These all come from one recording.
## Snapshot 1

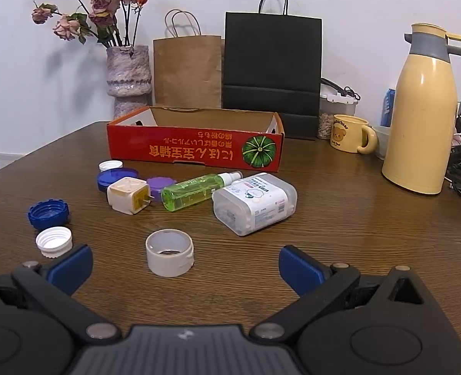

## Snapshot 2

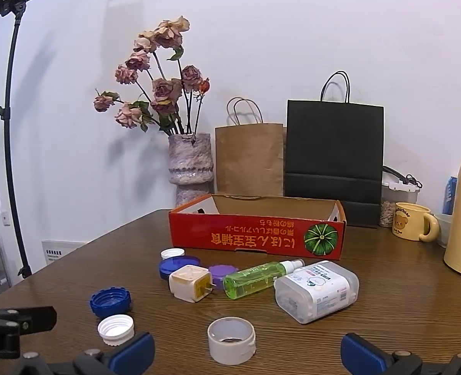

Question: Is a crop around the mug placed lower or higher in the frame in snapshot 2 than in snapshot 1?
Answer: lower

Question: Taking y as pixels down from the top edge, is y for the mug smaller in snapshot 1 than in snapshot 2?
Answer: yes

